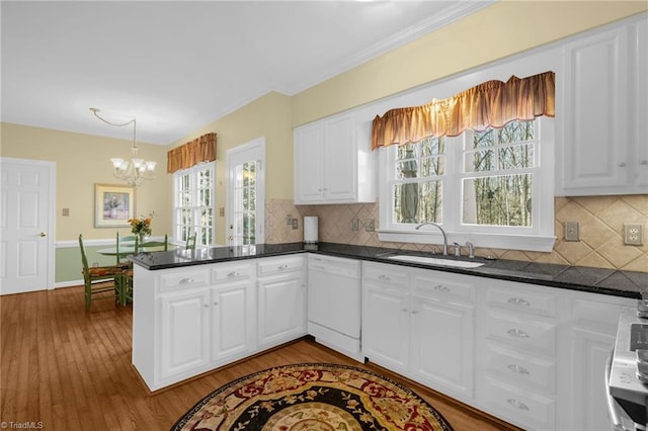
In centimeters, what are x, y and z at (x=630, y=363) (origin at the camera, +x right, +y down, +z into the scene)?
(83, 40, 85)

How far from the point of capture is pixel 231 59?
3201 millimetres

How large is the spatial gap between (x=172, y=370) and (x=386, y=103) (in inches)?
115

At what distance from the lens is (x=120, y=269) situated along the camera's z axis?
15.0ft

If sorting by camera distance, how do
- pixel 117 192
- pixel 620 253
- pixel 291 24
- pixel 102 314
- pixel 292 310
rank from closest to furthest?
pixel 620 253, pixel 291 24, pixel 292 310, pixel 102 314, pixel 117 192

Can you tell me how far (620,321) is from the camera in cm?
123

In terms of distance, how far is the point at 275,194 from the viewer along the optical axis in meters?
3.86

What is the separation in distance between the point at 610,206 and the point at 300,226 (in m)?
2.96

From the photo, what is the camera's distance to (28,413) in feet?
6.79

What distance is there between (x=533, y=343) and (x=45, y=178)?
280 inches

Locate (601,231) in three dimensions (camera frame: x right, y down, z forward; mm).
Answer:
(1810, 102, 2037)

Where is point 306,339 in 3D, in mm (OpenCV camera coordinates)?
(-187, 1306, 3293)

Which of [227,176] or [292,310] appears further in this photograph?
[227,176]

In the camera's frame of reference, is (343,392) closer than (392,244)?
Yes

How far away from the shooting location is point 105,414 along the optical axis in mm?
2070

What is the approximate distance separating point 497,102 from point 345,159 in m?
1.45

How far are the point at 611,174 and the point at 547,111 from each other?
1.91ft

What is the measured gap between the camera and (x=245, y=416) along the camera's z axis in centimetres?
203

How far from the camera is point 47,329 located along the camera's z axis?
3.55m

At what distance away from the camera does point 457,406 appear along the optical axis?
2.14 metres

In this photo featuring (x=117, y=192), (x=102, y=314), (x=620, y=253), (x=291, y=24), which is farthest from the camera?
(x=117, y=192)

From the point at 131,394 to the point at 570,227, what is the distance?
11.0 feet

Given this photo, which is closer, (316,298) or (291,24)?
(291,24)
